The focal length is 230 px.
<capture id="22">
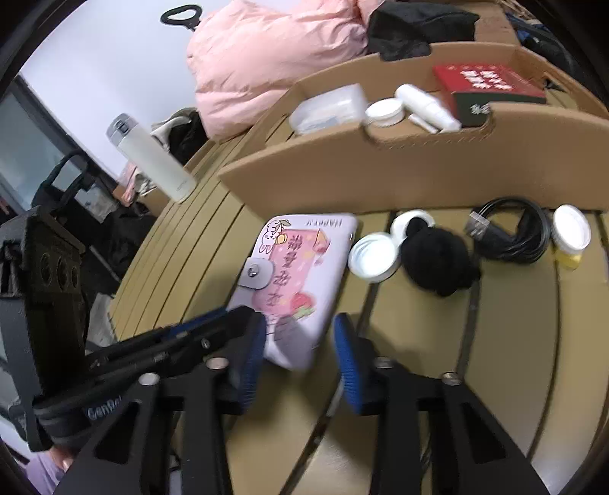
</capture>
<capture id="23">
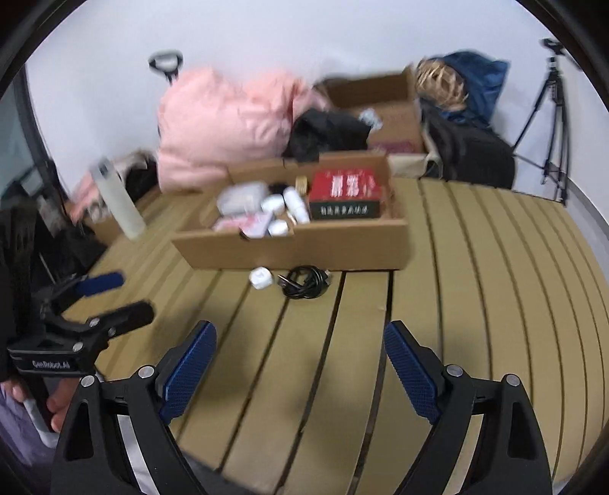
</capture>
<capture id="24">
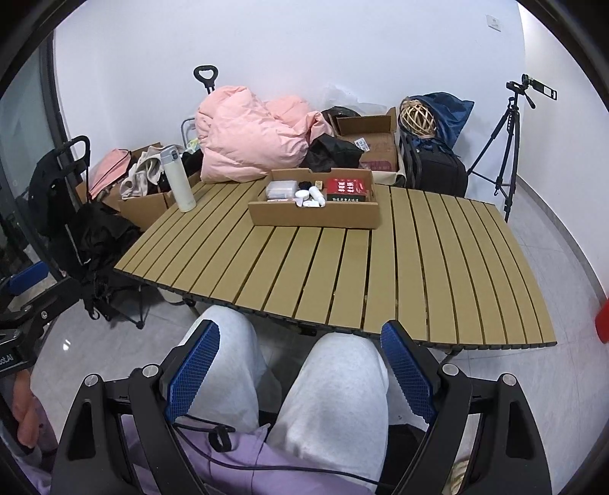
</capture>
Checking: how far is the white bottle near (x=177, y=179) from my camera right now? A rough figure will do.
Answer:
63 centimetres
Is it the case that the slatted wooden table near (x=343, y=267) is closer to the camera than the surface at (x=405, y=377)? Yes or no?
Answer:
no
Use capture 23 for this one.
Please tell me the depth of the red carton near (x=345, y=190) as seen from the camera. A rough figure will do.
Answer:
35 centimetres
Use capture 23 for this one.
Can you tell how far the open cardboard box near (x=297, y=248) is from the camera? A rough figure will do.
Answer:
27 centimetres
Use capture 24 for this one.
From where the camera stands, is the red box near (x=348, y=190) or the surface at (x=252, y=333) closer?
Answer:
the surface at (x=252, y=333)
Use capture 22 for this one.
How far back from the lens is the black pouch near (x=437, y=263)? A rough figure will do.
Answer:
9 centimetres
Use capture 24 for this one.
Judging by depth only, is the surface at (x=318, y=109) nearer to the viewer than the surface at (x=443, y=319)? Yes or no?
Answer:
no
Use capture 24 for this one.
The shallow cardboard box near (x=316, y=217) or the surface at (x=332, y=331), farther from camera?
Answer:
the shallow cardboard box near (x=316, y=217)
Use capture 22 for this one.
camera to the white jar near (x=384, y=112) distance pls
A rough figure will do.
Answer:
19 centimetres
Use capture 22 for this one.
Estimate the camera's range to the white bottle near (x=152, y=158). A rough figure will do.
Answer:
34 centimetres
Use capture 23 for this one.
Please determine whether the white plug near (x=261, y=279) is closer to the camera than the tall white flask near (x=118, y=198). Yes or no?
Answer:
yes
